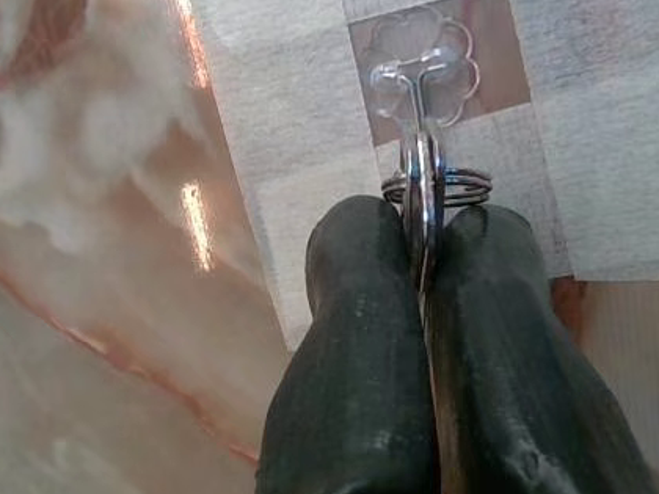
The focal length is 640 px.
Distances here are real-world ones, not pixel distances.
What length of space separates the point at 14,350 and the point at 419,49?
6.19 inches

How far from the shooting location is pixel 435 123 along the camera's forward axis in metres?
0.116

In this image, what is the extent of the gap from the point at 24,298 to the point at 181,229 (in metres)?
0.067

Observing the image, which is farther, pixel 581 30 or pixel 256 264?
pixel 256 264

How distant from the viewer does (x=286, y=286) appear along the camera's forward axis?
14.6cm

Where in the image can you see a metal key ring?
(429, 190)

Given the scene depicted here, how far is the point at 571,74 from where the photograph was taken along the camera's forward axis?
0.105 m

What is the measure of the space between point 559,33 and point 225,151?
0.242 feet

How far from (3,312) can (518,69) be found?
166mm

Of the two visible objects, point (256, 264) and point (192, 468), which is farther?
point (192, 468)

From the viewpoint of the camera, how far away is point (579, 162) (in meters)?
0.108

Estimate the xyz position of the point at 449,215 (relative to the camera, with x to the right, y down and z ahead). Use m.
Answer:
(0.022, -0.006, 0.115)

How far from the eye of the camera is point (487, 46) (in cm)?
11.0

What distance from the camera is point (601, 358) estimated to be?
11.8 centimetres

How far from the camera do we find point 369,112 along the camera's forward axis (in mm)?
122

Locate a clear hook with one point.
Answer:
(422, 93)

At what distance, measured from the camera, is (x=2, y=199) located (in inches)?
7.09

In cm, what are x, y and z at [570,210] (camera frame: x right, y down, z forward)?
(4.4, -0.6, 11.1)
